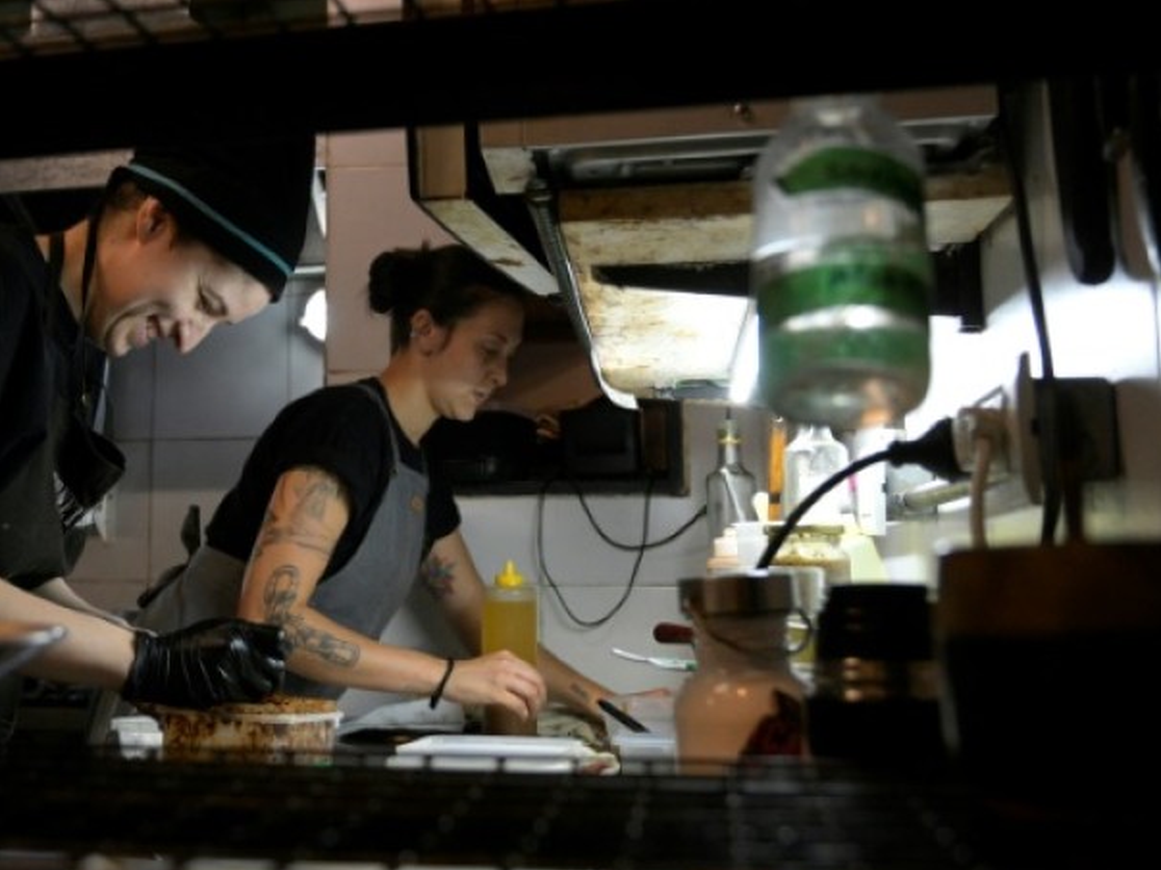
Operator: Hey, which is nearer the camera, the white plate seen at (493, 753) or the hanging utensil seen at (1083, 178)?
Robot: hanging utensil
Operator: In this image, which is closer: the plastic water bottle seen at (840, 268) or the spice container seen at (738, 674)?
Robot: plastic water bottle
Operator: Taking the surface at (1094, 439) as the reference, how far behind it is the surface at (260, 174) in depth, in m?
Robot: 0.78
Operator: Work out whether the black cable seen at (892, 455) or the surface at (1117, 0) is the more distant one.
Robot: black cable seen at (892, 455)
Operator: Give the depth of the surface at (303, 99) relative to the camera. Measure in m.
Robot: 0.98
Operator: For the log: distance between the spice container seen at (738, 674) and the hanging utensil seen at (1083, 178), in m?
Robot: 0.43
